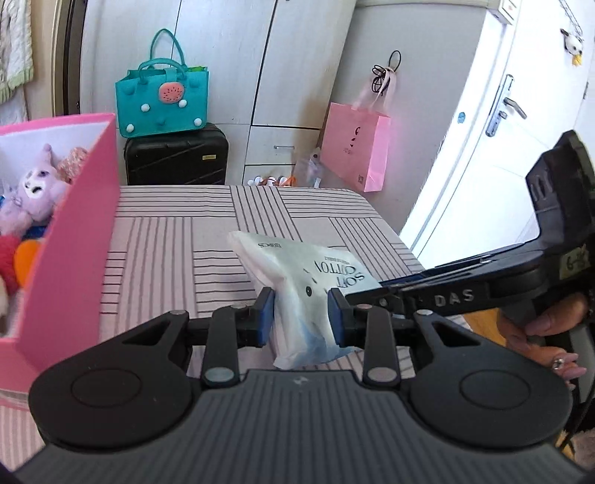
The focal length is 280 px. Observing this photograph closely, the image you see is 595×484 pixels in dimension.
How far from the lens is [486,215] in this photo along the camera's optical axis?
0.946 m

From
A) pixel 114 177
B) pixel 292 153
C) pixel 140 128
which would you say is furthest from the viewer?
pixel 292 153

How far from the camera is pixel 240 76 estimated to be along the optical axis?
0.933 metres

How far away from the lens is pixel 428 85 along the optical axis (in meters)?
0.687

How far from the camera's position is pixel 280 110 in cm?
109.9

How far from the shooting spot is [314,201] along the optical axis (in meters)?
0.411

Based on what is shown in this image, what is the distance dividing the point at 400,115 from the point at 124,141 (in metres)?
0.976

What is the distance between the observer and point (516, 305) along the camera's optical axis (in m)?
0.127

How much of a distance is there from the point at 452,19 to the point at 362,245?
757 millimetres

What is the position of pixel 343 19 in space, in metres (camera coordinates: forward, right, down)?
(0.918, 0.184, -0.889)

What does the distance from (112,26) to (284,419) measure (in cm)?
109.1

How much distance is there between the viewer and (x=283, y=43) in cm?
90.5

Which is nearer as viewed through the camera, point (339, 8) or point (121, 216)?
point (121, 216)

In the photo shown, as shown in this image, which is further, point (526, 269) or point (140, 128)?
point (140, 128)

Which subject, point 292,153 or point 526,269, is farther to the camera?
point 292,153

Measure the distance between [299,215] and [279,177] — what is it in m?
0.980

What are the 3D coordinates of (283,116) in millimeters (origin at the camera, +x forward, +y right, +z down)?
(1126, -66, -484)

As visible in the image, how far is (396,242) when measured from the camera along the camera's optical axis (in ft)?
1.236

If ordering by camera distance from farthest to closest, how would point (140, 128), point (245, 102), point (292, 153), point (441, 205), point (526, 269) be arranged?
point (292, 153), point (245, 102), point (441, 205), point (140, 128), point (526, 269)

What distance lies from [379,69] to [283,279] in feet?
2.977

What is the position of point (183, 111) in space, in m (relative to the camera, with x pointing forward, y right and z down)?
(0.764, -0.365, -0.371)

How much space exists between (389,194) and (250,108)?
636 millimetres

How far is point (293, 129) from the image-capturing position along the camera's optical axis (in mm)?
1187
